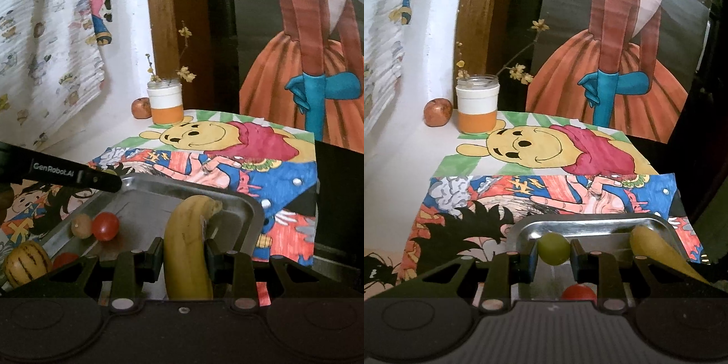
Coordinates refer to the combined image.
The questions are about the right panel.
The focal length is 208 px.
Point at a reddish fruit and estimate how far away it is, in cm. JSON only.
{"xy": [437, 112], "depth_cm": 35.8}
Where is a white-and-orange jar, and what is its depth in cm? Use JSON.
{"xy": [477, 108], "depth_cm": 34.2}
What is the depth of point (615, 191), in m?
0.286
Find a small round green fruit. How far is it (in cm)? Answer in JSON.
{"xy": [553, 248], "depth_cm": 13.4}
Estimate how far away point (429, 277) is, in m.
0.072
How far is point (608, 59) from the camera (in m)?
0.559
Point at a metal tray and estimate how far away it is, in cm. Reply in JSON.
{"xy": [588, 224], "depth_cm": 23.5}
